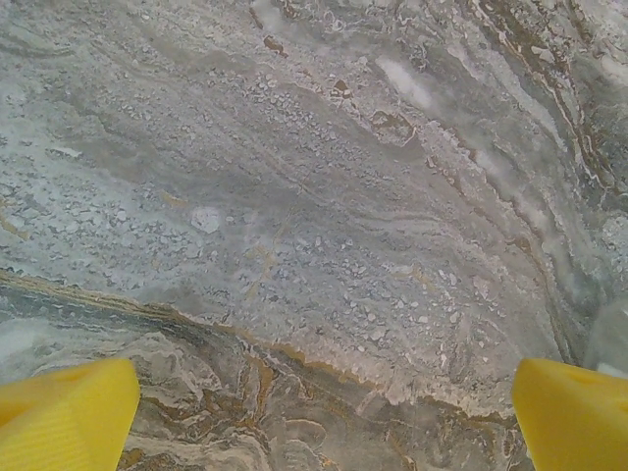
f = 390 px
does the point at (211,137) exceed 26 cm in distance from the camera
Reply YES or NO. NO
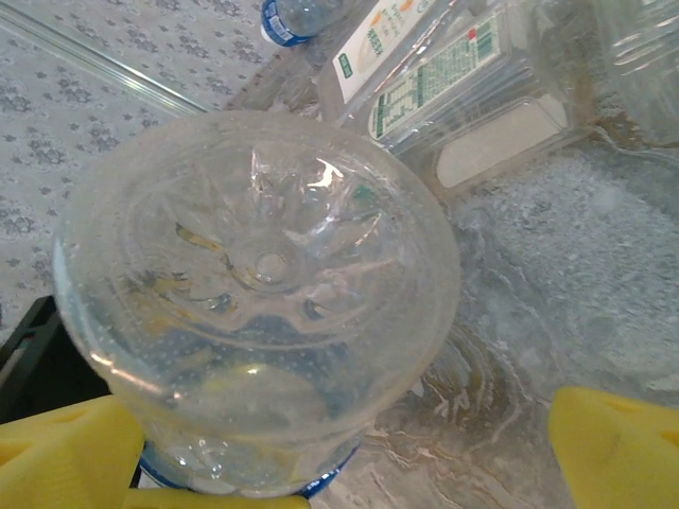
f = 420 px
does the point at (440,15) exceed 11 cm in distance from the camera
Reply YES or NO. YES
